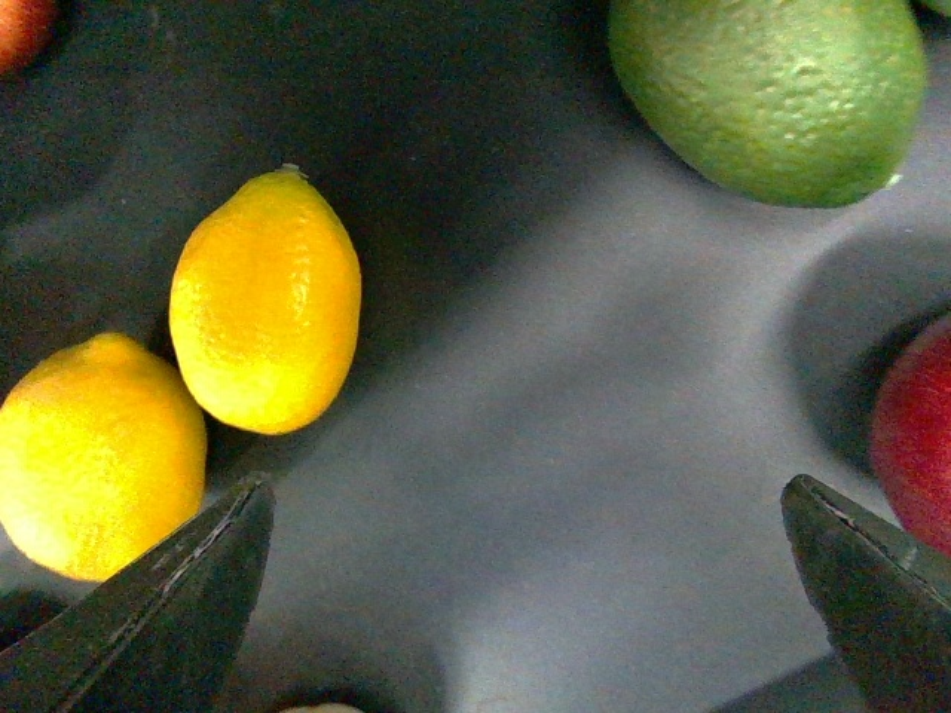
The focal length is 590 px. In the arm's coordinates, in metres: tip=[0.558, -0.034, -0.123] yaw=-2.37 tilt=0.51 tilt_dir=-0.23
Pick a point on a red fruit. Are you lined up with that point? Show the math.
Red fruit: pixel (917, 431)
Spot straight below the gripper: (588, 399)
Offset right in the picture ~ 0.091 m
Offset up in the picture ~ 0.000 m
Picture right, in the arm's axes = (cos(yaw), sin(yaw)) = (cos(-2.37), sin(-2.37)) = (-0.717, -0.697)
Picture up, in the arm's axes = (-sin(yaw), cos(yaw)) = (0.697, -0.717)
Move = offset right * picture right + offset up * picture up = 0.091 * (-0.717, -0.697) + 0.000 * (0.697, -0.717) = (-0.065, -0.063) m
Goal = tip + move = (0.558, -0.034) + (-0.065, -0.063) = (0.493, -0.097) m
Length of the move = sqrt((-0.065)**2 + (-0.063)**2) = 0.091 m
Lined up (within 0.02 m)? 0.091 >= 0.02, so no
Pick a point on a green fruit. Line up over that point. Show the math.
Green fruit: pixel (766, 88)
Spot straight below the gripper: (588, 399)
Offset right in the picture ~ 0.043 m
Offset up in the picture ~ 0.085 m
Picture right, in the arm's axes = (cos(yaw), sin(yaw)) = (cos(-2.37), sin(-2.37)) = (-0.717, -0.697)
Picture up, in the arm's axes = (-sin(yaw), cos(yaw)) = (0.697, -0.717)
Move = offset right * picture right + offset up * picture up = 0.043 * (-0.717, -0.697) + 0.085 * (0.697, -0.717) = (0.028, -0.091) m
Goal = tip + move = (0.558, -0.034) + (0.028, -0.091) = (0.586, -0.125) m
Length of the move = sqrt(0.028**2 + (-0.091)**2) = 0.095 m
Lined up to begin with (within 0.02 m)? 0.095 >= 0.02, so no
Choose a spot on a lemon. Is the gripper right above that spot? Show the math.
Lemon: pixel (266, 300)
Spot straight below the gripper: (588, 399)
Offset right in the picture ~ -0.085 m
Offset up in the picture ~ 0.033 m
Picture right, in the arm's axes = (cos(yaw), sin(yaw)) = (cos(-2.37), sin(-2.37)) = (-0.717, -0.697)
Picture up, in the arm's axes = (-sin(yaw), cos(yaw)) = (0.697, -0.717)
Move = offset right * picture right + offset up * picture up = -0.085 * (-0.717, -0.697) + 0.033 * (0.697, -0.717) = (0.084, 0.036) m
Goal = tip + move = (0.558, -0.034) + (0.084, 0.036) = (0.642, 0.002) m
Length of the move = sqrt(0.084**2 + 0.036**2) = 0.091 m
Lined up (within 0.02 m)? 0.091 >= 0.02, so no
